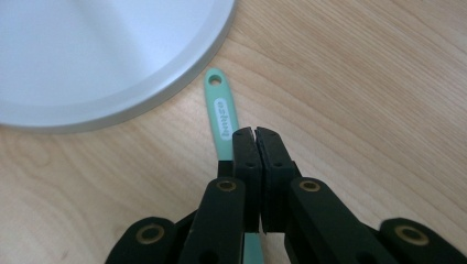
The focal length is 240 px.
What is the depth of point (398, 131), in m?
0.14
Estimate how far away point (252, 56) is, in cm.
15.1
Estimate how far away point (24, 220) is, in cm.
12.4
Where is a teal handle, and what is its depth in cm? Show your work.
Pixel: (218, 94)
Endpoints: (210, 116), (234, 111)
Span in pixels = sqrt((234 - 210)^2 + (116 - 111)^2) = 25 px
True span ≈ 1.4 cm
Distance from the camera = focal length * true span / span in pixels = 240 * 1.4 / 25 = 13.4 cm
